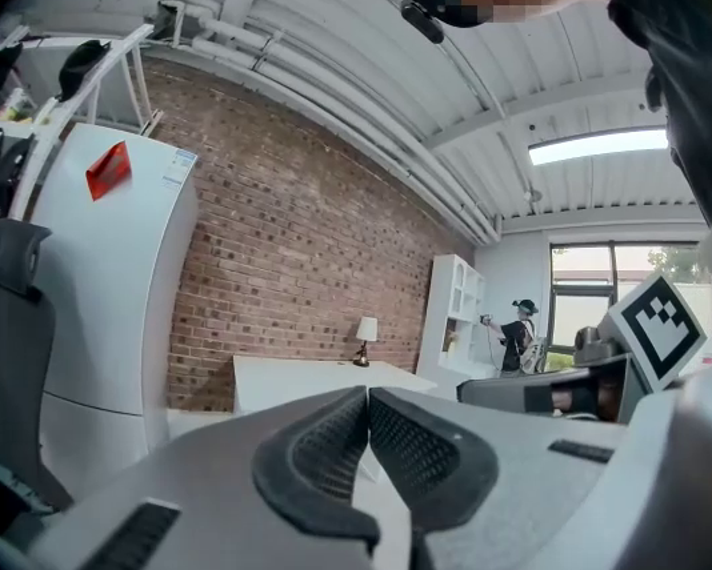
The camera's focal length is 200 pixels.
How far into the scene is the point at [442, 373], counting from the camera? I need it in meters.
1.754 m

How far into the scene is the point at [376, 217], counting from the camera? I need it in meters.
1.745 m

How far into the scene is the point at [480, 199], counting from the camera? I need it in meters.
2.326 m

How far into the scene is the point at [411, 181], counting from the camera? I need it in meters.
1.892 m

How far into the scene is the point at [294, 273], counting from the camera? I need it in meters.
1.330 m

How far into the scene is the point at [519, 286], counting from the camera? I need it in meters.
2.363 m

